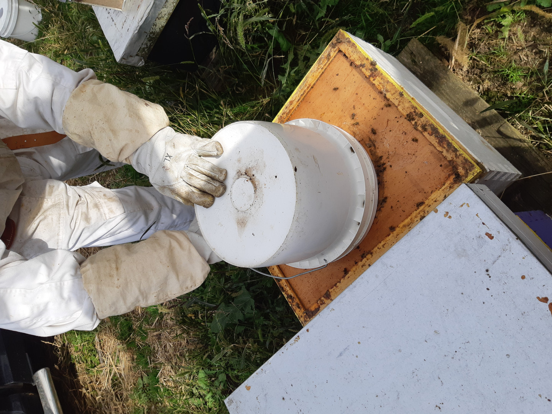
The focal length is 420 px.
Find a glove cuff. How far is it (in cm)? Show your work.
Pixel: (110, 120)
Opposite edges: (64, 110), (166, 125)
Size in pixels = √((166 − 64)² + (125 − 110)²) = 103 px
Physical size ≈ 21.6 cm
Distance = focal length × physical size ÷ size in pixels = 420 × 21.6 ÷ 103 = 88.1 cm
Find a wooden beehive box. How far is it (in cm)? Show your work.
Pixel: (391, 152)
Opposite edges: (311, 318), (380, 66)
Size in pixels = √((380 − 311)² + (318 − 66)²) = 261 px
Physical size ≈ 46.8 cm
Distance = focal length × physical size ÷ size in pixels = 420 × 46.8 ÷ 261 = 75.3 cm
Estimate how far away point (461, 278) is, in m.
0.52
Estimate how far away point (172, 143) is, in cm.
86.8
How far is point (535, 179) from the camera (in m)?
0.94
